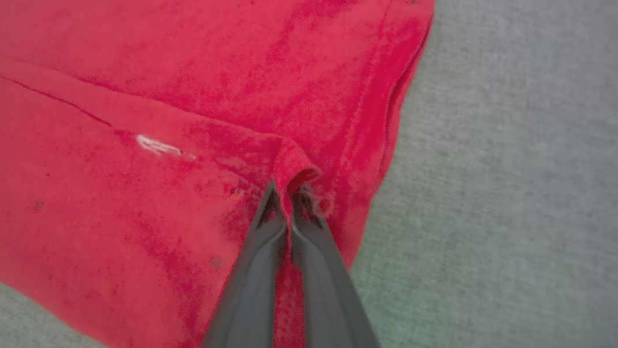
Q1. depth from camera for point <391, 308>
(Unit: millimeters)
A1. Around 99 mm.

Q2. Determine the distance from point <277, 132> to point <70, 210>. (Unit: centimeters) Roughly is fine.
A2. Around 9 cm.

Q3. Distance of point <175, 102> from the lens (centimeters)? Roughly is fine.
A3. Around 11 cm.

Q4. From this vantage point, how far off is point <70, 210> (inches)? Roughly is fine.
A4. Around 4 in.

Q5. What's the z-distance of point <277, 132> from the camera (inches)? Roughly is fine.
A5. Around 4 in.

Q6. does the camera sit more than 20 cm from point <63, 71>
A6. Nope.

